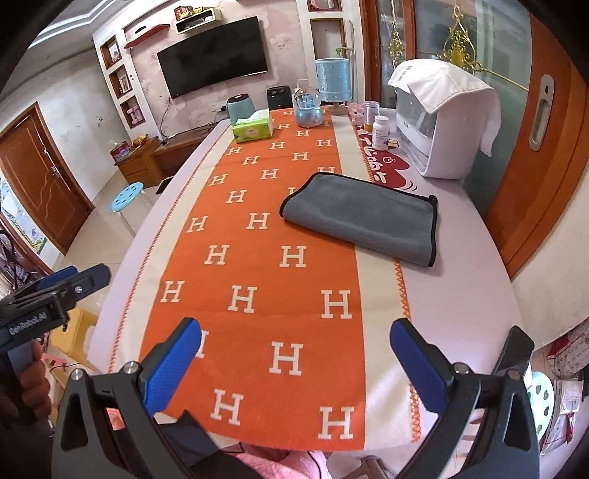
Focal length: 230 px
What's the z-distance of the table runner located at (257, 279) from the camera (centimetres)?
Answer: 37.8 centimeters
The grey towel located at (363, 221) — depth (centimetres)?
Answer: 40.9 centimeters
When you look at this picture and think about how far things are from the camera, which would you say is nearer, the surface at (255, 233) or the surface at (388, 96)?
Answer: the surface at (255, 233)
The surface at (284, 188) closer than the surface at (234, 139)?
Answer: yes
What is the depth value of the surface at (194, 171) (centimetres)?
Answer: 65.8 centimeters
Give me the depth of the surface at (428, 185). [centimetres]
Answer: 47.9 centimeters
